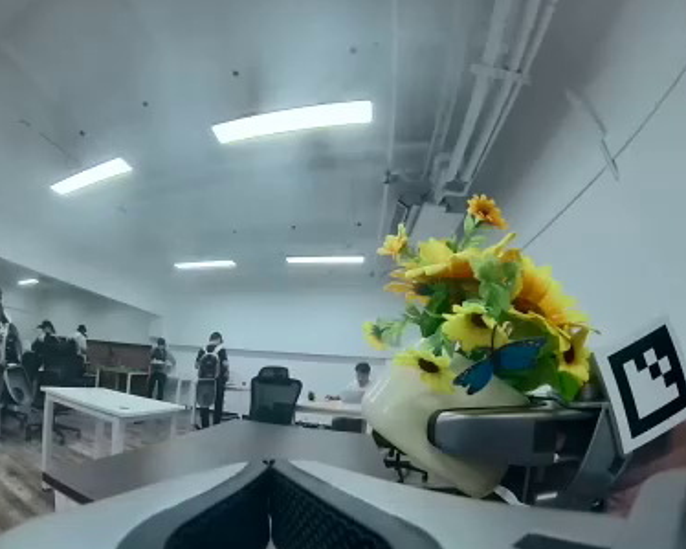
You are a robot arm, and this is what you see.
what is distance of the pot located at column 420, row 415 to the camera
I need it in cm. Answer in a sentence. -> The range from the camera to the pot located at column 420, row 415 is 17 cm.
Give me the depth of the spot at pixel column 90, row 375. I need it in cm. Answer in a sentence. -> From the lens, the spot at pixel column 90, row 375 is about 442 cm away.
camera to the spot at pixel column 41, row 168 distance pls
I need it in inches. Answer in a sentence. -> From where the picture was taken, the spot at pixel column 41, row 168 is about 92 in away.
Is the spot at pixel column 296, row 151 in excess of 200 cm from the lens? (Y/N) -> Y.
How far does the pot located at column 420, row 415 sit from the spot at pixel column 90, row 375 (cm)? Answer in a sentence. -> Measured in 3D, the distance from the spot at pixel column 90, row 375 to the pot located at column 420, row 415 is 759 cm.
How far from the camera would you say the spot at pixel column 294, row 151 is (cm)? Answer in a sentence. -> From the viewpoint of this photo, the spot at pixel column 294, row 151 is 304 cm away.
